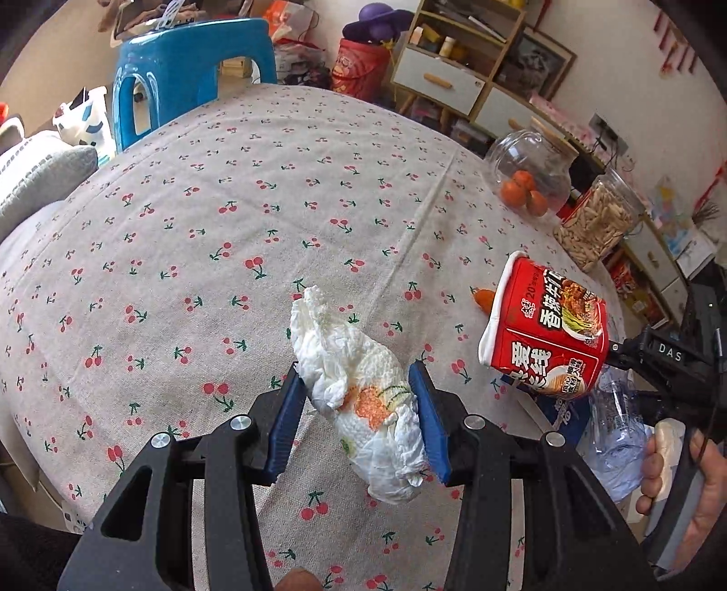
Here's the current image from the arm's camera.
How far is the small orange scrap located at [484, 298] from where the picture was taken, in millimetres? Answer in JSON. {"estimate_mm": 205}
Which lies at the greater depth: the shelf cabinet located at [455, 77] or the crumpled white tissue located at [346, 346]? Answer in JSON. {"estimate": "shelf cabinet"}
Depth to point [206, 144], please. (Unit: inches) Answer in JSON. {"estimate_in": 9.5}
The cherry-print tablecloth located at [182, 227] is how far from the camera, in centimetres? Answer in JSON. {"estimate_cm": 18.0}
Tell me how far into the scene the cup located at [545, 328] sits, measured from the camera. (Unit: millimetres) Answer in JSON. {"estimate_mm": 142}
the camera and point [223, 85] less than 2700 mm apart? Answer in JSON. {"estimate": true}
